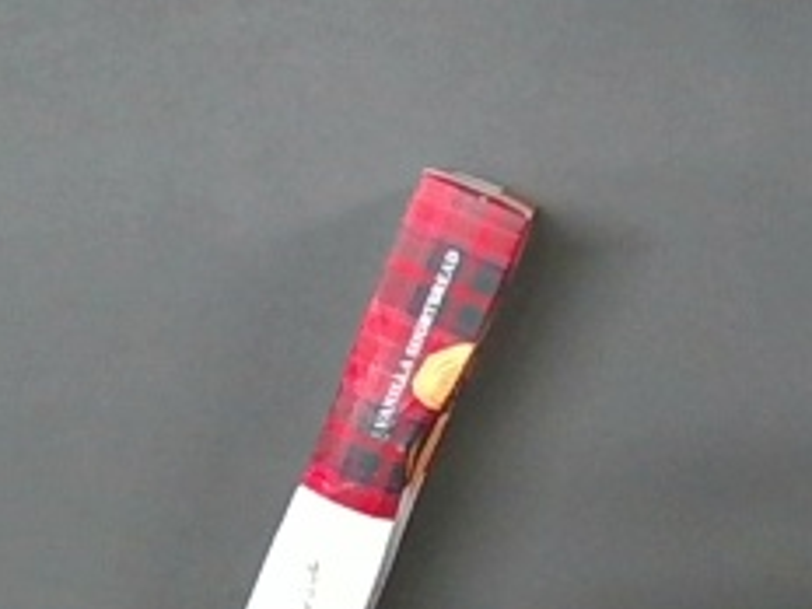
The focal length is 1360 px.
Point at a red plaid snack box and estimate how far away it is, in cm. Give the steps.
Position in the image: (463, 236)
Edge pixels: (323, 432), (424, 473)
Span in the image = √((424 − 323)² + (473 − 432)²) = 109 px
Actual span ≈ 4.0 cm
Depth = focal length × actual span / span in the image = 1360 × 4.0 / 109 = 49.9 cm
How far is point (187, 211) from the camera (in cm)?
55.5
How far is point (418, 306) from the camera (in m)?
0.479
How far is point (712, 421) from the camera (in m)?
0.558
